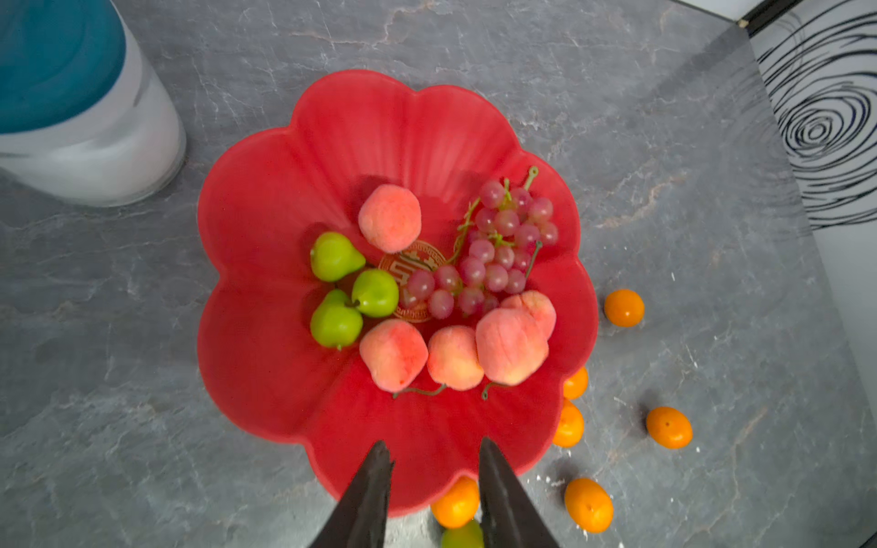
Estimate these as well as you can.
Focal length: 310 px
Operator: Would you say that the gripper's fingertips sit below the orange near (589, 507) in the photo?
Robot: No.
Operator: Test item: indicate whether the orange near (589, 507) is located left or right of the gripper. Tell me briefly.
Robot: Easy: right.
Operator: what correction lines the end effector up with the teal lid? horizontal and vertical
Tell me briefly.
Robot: I'd say 143 millimeters left and 99 millimeters up.
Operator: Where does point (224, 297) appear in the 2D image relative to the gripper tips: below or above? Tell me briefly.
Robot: Point (224, 297) appears above the gripper tips in the 2D image.
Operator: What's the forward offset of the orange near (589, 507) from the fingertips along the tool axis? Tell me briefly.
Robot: Estimated 66 millimeters.
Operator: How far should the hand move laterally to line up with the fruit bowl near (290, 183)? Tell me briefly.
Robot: Should be 87 millimeters left.
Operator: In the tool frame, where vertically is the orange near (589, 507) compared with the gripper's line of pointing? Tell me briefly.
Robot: Around 150 millimeters down, I think.
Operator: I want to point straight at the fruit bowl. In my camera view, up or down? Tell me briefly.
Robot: That's a move up.
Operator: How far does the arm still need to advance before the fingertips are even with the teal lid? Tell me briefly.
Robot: 83 millimeters along the approach axis.
